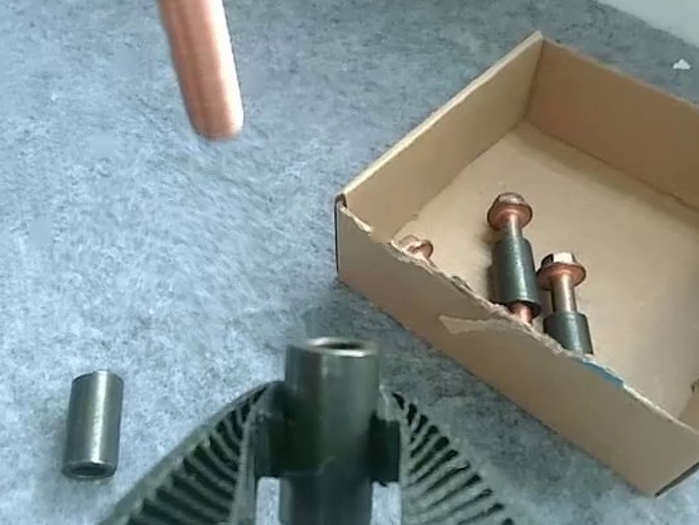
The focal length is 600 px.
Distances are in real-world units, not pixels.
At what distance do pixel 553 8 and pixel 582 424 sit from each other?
321 millimetres

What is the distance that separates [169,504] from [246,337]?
0.16 metres

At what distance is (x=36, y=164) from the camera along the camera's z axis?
0.31m

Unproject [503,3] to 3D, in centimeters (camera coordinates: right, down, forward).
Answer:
(10.8, -18.1, 42.7)

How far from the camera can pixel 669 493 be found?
0.21 meters

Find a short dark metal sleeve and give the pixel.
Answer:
[95, 423]

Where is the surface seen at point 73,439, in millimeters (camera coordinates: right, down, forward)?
(-95, 61, 208)

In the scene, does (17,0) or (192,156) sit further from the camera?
(17,0)

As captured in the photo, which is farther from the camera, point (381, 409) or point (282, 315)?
point (282, 315)

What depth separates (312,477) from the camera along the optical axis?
113 millimetres

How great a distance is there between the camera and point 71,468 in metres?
0.20

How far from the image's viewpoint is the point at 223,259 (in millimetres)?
277

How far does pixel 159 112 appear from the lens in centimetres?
34.1

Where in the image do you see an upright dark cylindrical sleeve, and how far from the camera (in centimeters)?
(328, 453), 11.3 centimeters

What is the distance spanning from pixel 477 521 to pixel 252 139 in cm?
27.5

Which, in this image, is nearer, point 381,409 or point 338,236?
point 381,409

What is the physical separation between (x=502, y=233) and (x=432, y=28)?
0.19 m

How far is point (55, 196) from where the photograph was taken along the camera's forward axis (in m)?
0.30

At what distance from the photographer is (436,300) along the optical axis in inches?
8.77
